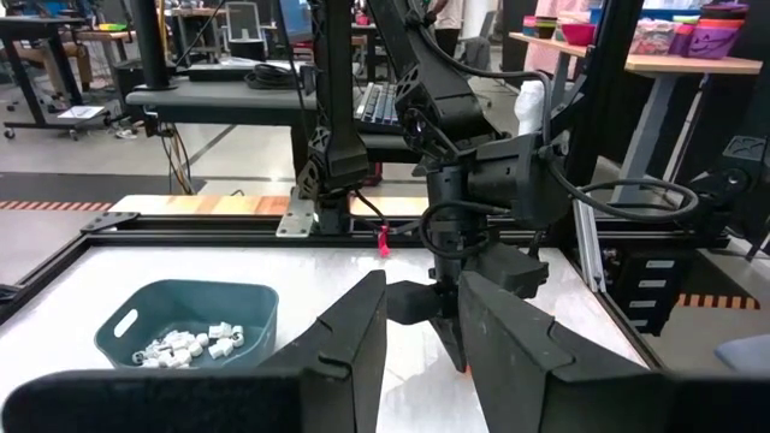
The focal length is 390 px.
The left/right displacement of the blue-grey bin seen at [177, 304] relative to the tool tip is 9.5 inches to the left.
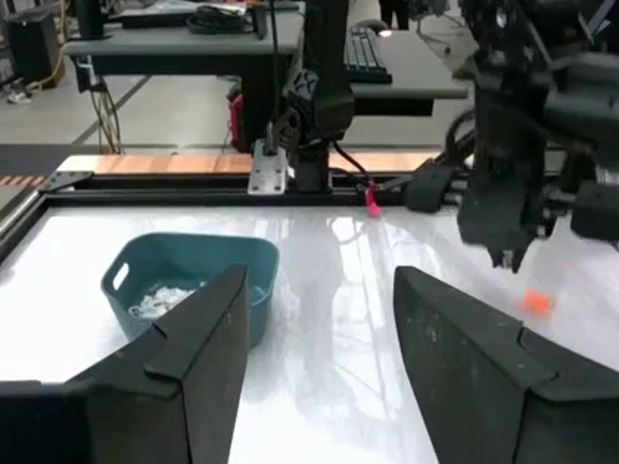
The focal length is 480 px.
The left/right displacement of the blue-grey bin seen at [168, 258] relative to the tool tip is 4.9 inches to the left.
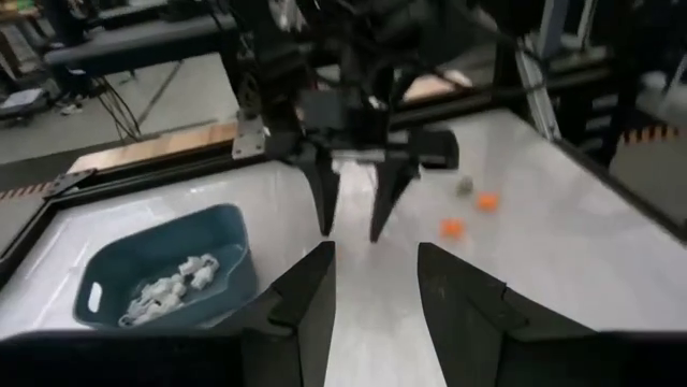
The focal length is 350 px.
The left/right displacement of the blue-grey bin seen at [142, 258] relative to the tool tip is 9.1 inches to the left.
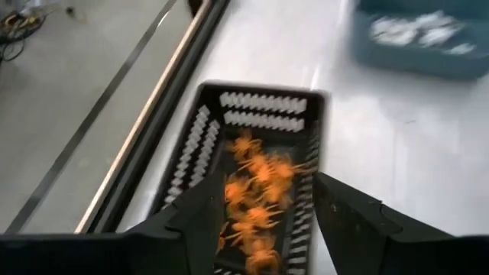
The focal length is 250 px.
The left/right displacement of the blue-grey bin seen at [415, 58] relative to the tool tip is 5.9 inches to the right.
